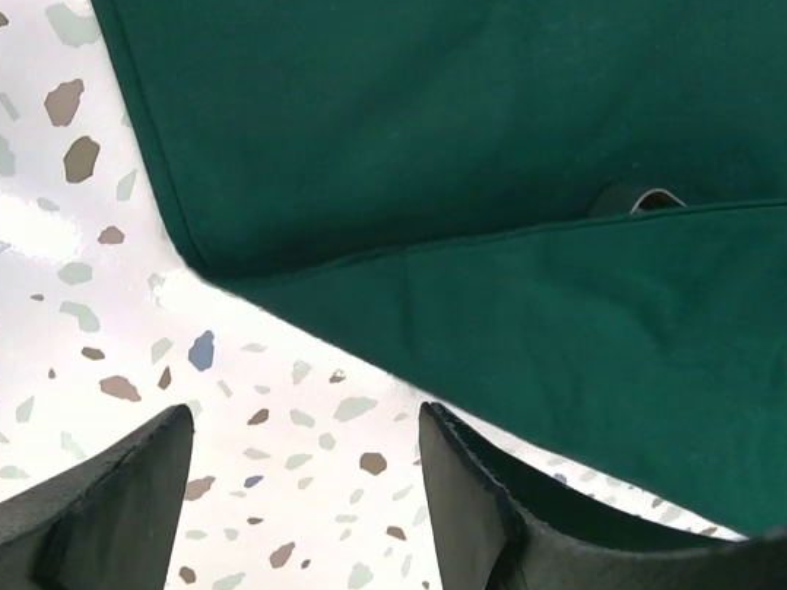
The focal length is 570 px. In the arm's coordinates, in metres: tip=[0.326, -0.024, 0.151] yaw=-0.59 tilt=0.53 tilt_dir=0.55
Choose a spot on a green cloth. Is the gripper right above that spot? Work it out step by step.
Green cloth: at (381, 145)
Spot straight below the gripper: (249, 272)
Gap right in the picture: about 0.064 m
Gap up in the picture: about 0.057 m
Picture right, in the arm's axes = (cos(yaw), sin(yaw)) = (cos(-0.59), sin(-0.59)) = (0.831, -0.556)
Picture up, in the arm's axes = (-sin(yaw), cos(yaw)) = (0.556, 0.831)
Move = gap right * picture right + gap up * picture up = 0.064 * (0.831, -0.556) + 0.057 * (0.556, 0.831) = (0.085, 0.012) m
Target = tip + move = (0.326, -0.024) + (0.085, 0.012) = (0.411, -0.012) m
Length of the move = sqrt(0.085^2 + 0.012^2) = 0.086 m
Lined up (within 0.02 m)? 0.086 >= 0.02, so no
